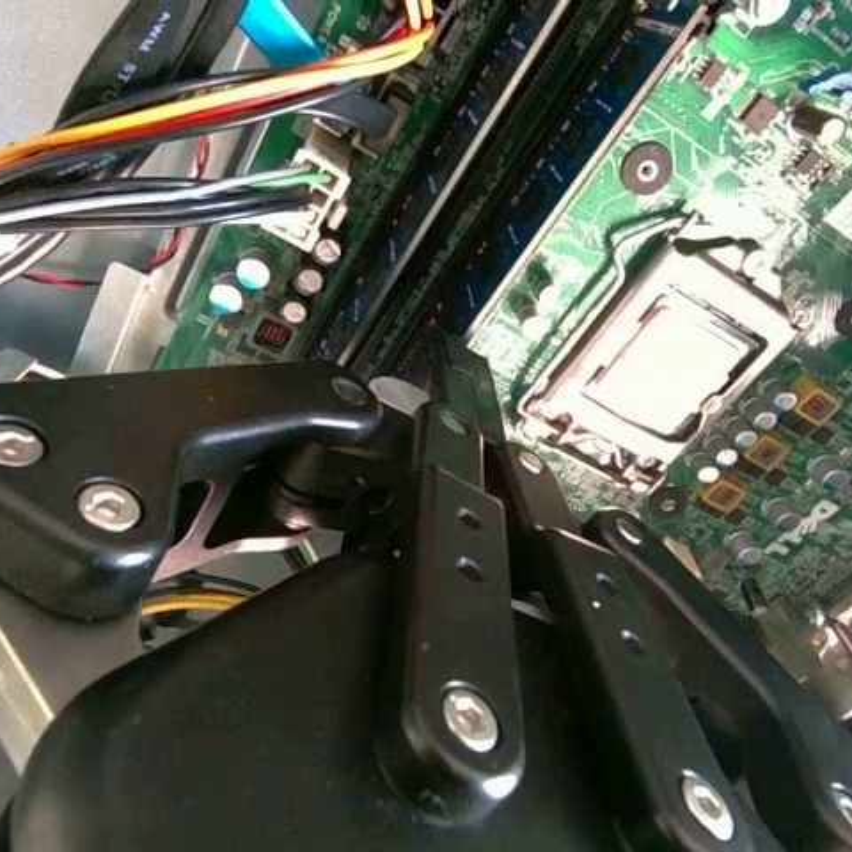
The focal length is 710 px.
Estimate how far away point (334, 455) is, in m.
0.111
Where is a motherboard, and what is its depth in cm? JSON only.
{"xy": [684, 212], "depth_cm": 16.8}
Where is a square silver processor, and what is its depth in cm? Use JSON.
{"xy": [691, 332], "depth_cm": 18.1}
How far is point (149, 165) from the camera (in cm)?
17.3
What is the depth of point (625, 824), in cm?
6.8
